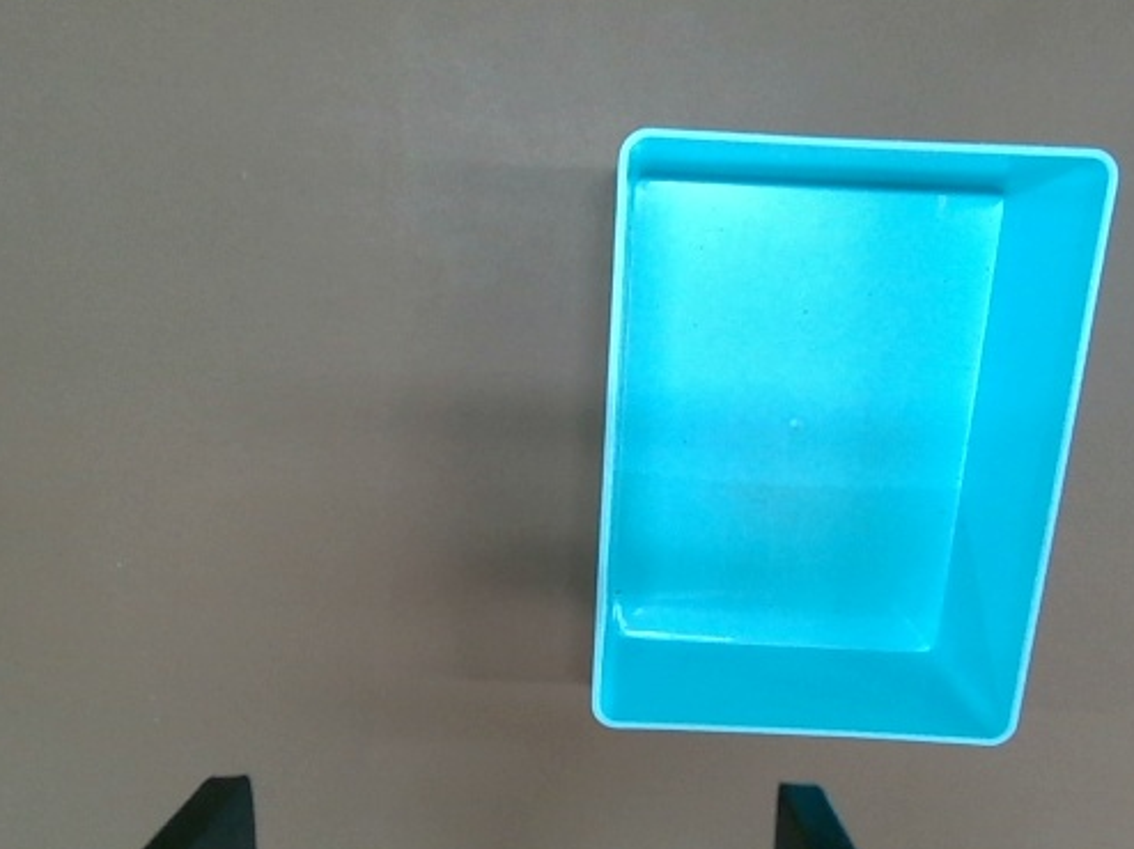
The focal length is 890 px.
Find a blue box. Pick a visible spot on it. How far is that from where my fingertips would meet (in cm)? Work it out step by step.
Where the fingertips would meet: pixel (523, 806), depth ~ 16.4 cm
Blue box: pixel (855, 317), depth ~ 54.5 cm
Ahead = object depth - fingertip depth = 54.5 - 16.4 = 38.1 cm
Right of the fingertips ~ 17.9 cm
Down from the fingertips ~ -16.1 cm
Total distance = sqrt(ahead**2 + right**2 + down**2) = sqrt(38.1**2 + 17.9**2 + (-16.1)**2) = 45.1 cm
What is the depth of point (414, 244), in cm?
53.8
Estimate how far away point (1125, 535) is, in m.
0.573
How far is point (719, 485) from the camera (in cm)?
57.3
